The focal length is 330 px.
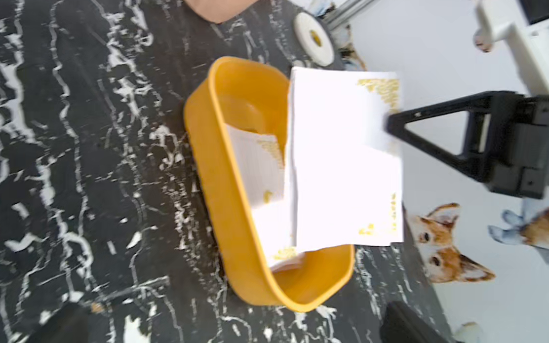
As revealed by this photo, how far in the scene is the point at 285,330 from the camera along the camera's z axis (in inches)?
14.45

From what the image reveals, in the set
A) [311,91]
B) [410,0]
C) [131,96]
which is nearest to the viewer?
[311,91]

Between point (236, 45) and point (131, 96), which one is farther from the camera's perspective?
point (236, 45)

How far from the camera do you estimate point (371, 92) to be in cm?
29.1

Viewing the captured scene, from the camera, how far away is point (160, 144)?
31.4 cm

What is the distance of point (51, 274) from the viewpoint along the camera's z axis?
0.696ft

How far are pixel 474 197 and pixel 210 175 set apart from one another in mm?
595

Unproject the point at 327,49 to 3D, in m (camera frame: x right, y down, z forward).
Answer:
(0.111, -0.253, 0.719)

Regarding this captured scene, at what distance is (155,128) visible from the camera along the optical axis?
31.4 cm

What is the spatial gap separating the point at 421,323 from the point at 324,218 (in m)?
0.194

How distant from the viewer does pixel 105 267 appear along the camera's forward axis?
0.241 meters

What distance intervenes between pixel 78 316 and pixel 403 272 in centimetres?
62.6

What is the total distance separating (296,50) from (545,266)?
56.1cm

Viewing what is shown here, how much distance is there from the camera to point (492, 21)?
0.247 meters

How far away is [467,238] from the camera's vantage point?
0.720m

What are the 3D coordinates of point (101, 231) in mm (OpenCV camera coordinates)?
(-133, 43, 245)

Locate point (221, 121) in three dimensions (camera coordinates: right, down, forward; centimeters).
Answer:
(-5.0, -4.3, 29.4)

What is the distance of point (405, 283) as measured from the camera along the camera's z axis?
24.66 inches

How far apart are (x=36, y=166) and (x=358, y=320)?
0.418 m

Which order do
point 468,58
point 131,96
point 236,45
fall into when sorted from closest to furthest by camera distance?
point 131,96
point 236,45
point 468,58

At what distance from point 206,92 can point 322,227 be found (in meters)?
0.153

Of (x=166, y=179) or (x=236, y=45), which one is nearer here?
(x=166, y=179)

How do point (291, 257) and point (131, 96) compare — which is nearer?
point (131, 96)
